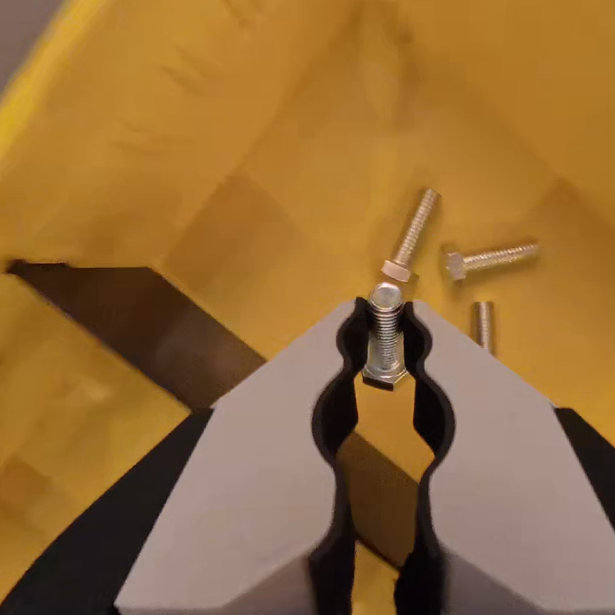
What is the depth value of the point at x=192, y=512 (millimetres)? -> 76 millimetres
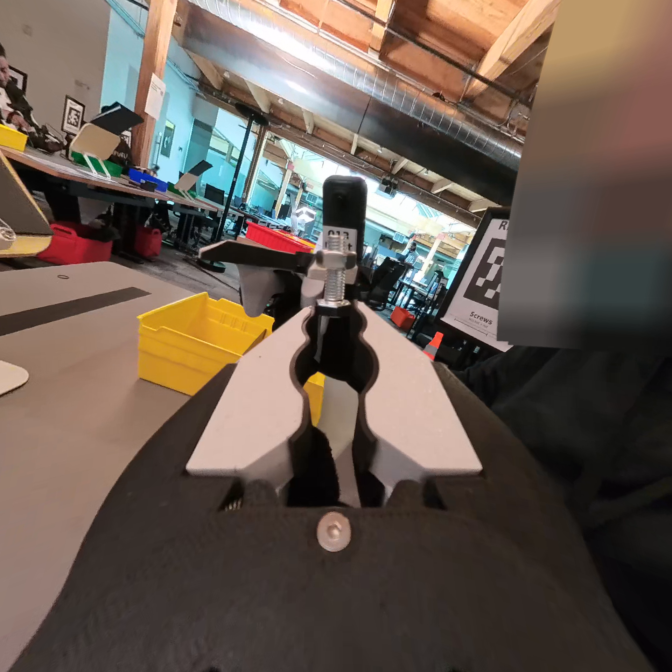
What is the depth value of the point at x=149, y=450 (millimetres)? -> 67 millimetres
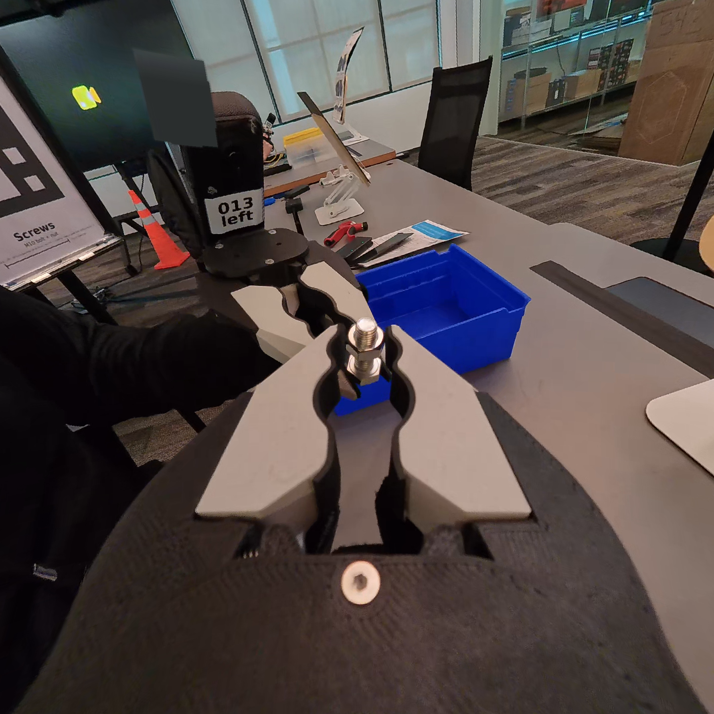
What is the depth value of the point at x=401, y=326 (millimetres)? -> 581 millimetres
